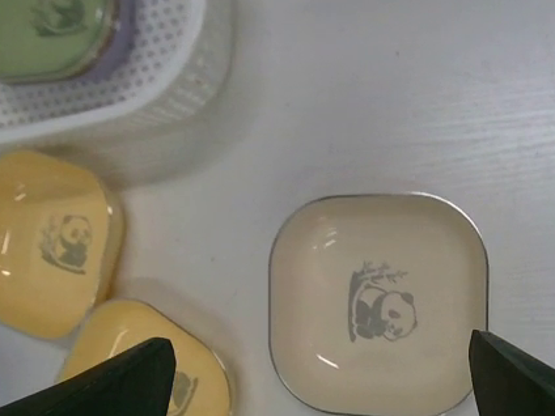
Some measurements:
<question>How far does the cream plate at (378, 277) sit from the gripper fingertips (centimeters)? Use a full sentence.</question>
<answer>From the end effector fingertips to the cream plate at (378, 277) it is 21.7 cm.</answer>
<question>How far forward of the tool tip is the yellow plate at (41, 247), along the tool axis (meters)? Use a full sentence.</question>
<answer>The gripper's remaining advance to be level with the yellow plate at (41, 247) is 0.227 m.</answer>
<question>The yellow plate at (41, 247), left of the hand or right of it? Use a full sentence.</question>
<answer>In this image, the yellow plate at (41, 247) sits on the gripper's left.</answer>
